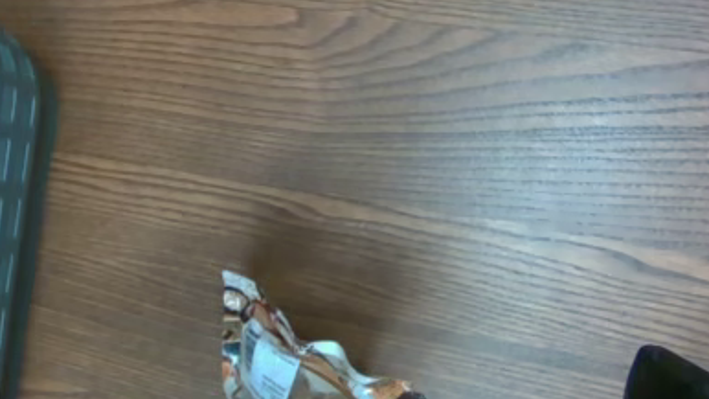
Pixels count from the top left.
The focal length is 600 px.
(1) depth from camera for the surface at 193,326
Reply in plain English.
Solution: I'd estimate 403 mm.
(2) Checking: how far is the surface at 129,335 from my camera right now? Reply in plain English.
Solution: Roughly 407 mm from the viewpoint.
(3) What's the distance from my viewpoint to the surface at 11,359? Reply in plain English.
Solution: The surface at 11,359 sits about 410 mm away.
(4) Need depth of the surface at 190,376 from the camera. Reply in plain English.
Solution: 402 mm.
(5) Tell me how far into the scene the surface at 17,287 sits, measured from the camera. Reply in plain English.
Solution: Somewhere near 394 mm.
